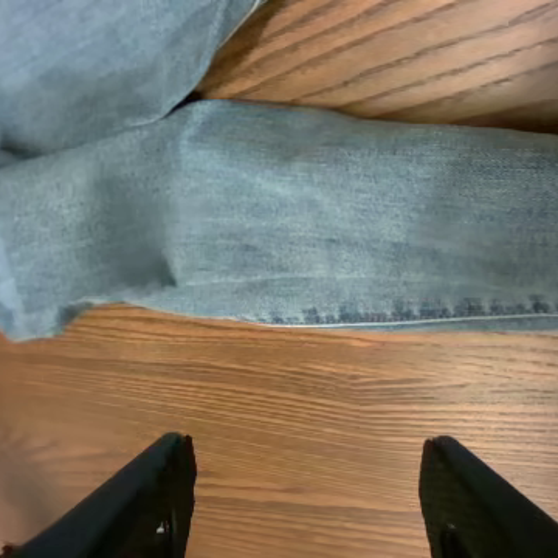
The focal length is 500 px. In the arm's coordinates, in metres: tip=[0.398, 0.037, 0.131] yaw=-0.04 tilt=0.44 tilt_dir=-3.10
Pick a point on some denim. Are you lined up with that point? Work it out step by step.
Denim: at (53, 192)
Where the gripper would land: (442, 236)
Error right in the picture ≈ -0.184 m
Error up in the picture ≈ 0.001 m
Picture right, in the arm's axes = (cos(yaw), sin(yaw)) = (cos(-0.04), sin(-0.04)) = (0.999, -0.040)
Picture up, in the arm's axes = (-sin(yaw), cos(yaw)) = (0.040, 0.999)
Move = error right × picture right + error up × picture up = -0.184 × (0.999, -0.040) + 0.001 × (0.040, 0.999) = (-0.184, 0.008) m
Target = tip + move = (0.398, 0.037) + (-0.184, 0.008) = (0.214, 0.045) m
Length of the move = √((-0.184)² + 0.008²) = 0.184 m
Lined up (within 0.02 m)? 0.184 ≥ 0.02, so no
